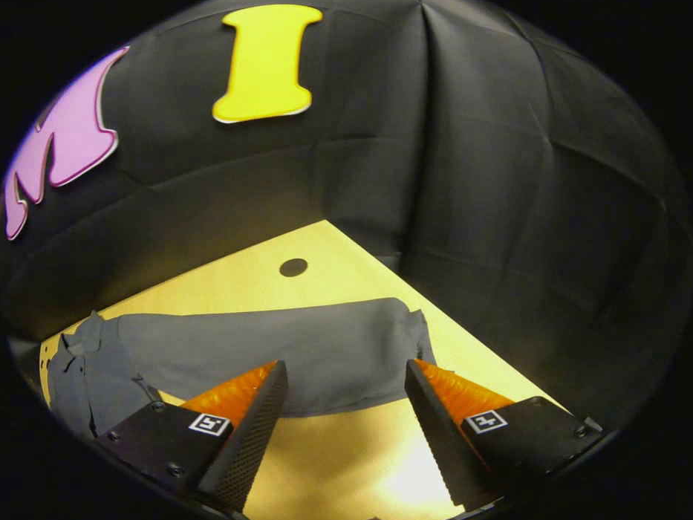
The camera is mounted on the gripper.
Give me the depth of the point at (x=496, y=277). Roughly is fine.
=> 20 in
Give me the range from the camera to the cuff at (x=414, y=336). Roughly is fine.
=> 11 in
From the camera, how far is the point at (x=233, y=363)? Roughly is fine.
=> 10 in
Checking: how far is the point at (x=157, y=290) from my camera right now? Roughly is fine.
=> 15 in
Judge whether the point at (x=514, y=305) lies more than 10 in away from the camera. True or false?
=> true
Give the depth of the point at (x=231, y=287) relative to the camera. Roughly is fine.
=> 15 in
Of the point at (x=417, y=207) and the point at (x=229, y=238), which has the smaller depth?
=> the point at (x=229, y=238)
Measure the straight-line distance from the point at (x=233, y=363) to the cuff at (x=414, y=336). Roughly is fine.
=> 9 in
